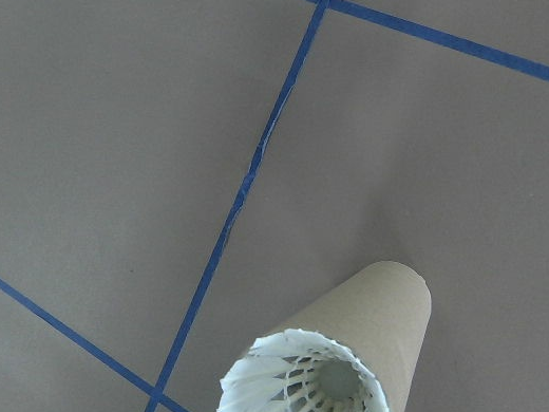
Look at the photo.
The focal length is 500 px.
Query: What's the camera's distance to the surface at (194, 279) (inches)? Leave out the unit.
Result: 18.3
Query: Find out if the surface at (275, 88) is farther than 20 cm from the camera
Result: yes
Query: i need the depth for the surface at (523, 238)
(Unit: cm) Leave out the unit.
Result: 36.5
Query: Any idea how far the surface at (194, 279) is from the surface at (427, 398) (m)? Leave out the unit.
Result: 0.225
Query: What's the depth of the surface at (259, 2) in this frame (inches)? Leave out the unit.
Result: 17.5
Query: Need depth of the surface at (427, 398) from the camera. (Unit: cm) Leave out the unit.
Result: 38.8
